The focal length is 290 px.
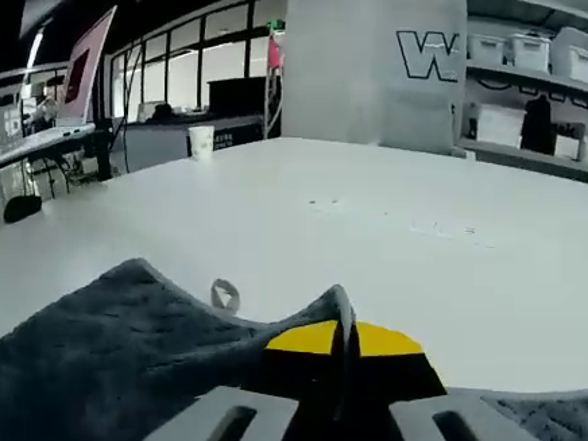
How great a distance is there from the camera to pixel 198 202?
423mm

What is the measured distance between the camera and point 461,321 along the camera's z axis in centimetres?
18.0

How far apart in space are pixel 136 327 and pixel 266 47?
382.4 cm

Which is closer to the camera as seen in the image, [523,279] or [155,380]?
[155,380]

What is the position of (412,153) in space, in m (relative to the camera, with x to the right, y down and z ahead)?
(0.371, -0.212, 0.828)

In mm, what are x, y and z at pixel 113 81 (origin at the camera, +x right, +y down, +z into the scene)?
(-4132, -2850, 4805)

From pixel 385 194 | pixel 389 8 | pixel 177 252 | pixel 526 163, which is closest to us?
pixel 177 252

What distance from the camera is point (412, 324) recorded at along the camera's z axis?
18.7 cm

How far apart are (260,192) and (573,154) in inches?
94.09

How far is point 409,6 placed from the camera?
1.852 metres

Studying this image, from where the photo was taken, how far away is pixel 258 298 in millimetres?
224

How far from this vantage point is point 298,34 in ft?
7.435

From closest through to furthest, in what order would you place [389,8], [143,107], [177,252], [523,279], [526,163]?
[523,279], [177,252], [526,163], [389,8], [143,107]

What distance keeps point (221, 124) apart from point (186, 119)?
0.345 m

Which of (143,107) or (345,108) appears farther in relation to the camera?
(143,107)

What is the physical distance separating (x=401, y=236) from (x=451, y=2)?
261.9 centimetres

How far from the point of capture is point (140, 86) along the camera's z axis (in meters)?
4.739

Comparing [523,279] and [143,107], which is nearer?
[523,279]

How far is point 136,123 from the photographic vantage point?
2.418 m

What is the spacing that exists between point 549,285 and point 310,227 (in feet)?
0.922

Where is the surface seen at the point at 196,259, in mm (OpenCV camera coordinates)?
(-99, 40, 275)

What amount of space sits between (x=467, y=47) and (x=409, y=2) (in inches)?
34.28

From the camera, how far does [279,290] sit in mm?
234
